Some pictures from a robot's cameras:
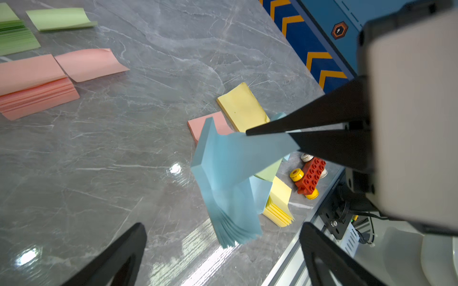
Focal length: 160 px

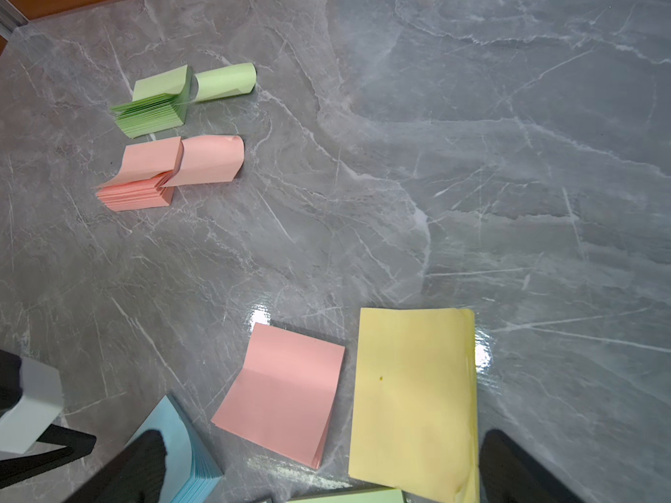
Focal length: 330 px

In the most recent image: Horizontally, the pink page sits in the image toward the left.
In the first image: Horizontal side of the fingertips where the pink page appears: left
